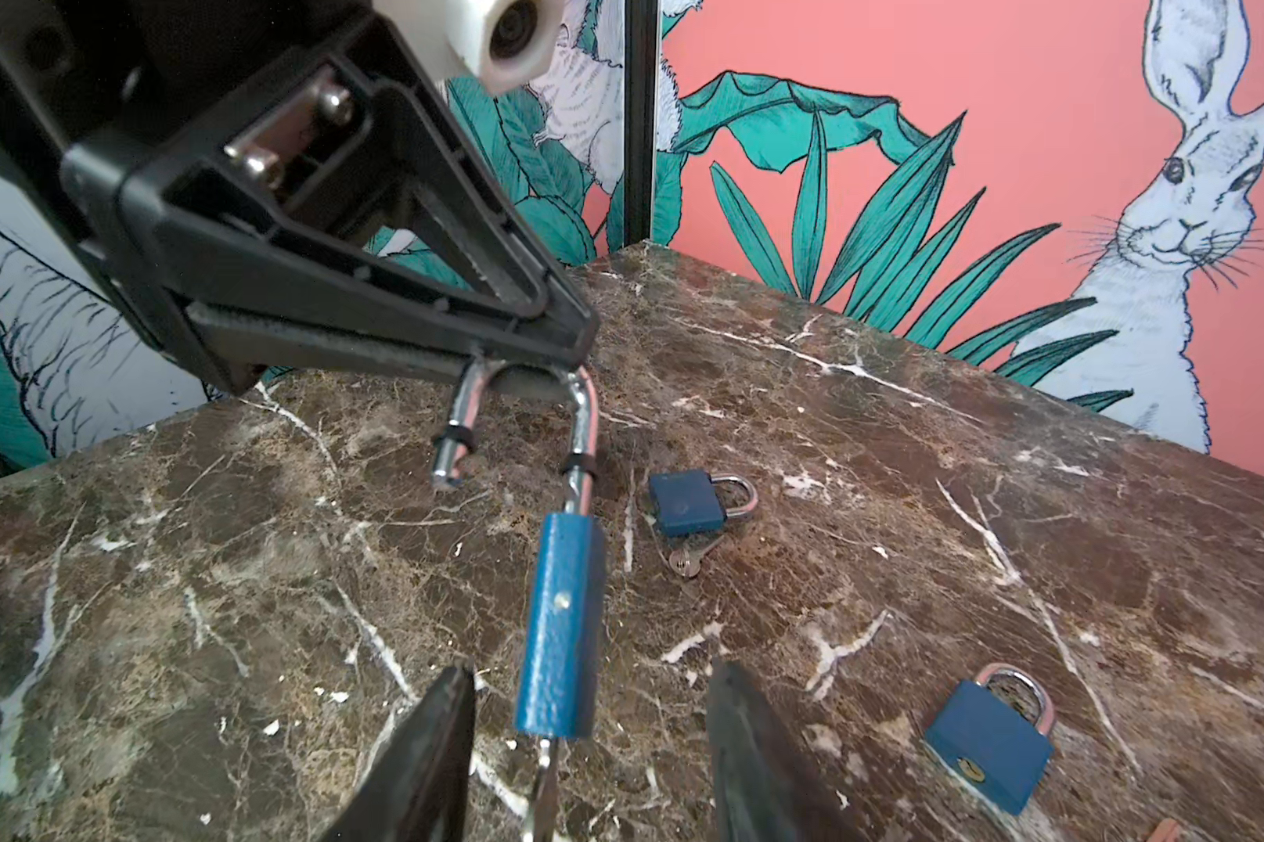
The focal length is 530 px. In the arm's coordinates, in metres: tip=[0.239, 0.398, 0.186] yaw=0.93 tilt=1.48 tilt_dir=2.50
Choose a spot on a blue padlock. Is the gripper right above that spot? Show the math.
Blue padlock: at (563, 627)
Going straight down, the gripper lands at: (581, 691)
Offset right in the image ≈ -0.003 m
Offset up in the image ≈ 0.004 m
Image right, in the arm's axes = (cos(yaw), sin(yaw)) = (cos(0.93), sin(0.93)) = (0.598, 0.802)
Image up, in the arm's axes = (-sin(yaw), cos(yaw)) = (-0.802, 0.598)
Move = offset right × image right + offset up × image up = -0.003 × (0.598, 0.802) + 0.004 × (-0.802, 0.598) = (-0.005, 0.000) m
New position = tip + move = (0.239, 0.398) + (-0.005, 0.000) = (0.234, 0.398) m
Length of the move = √((-0.005)² + 0.000²) = 0.005 m
Lined up (within 0.02 m)? 0.005 < 0.02, so yes
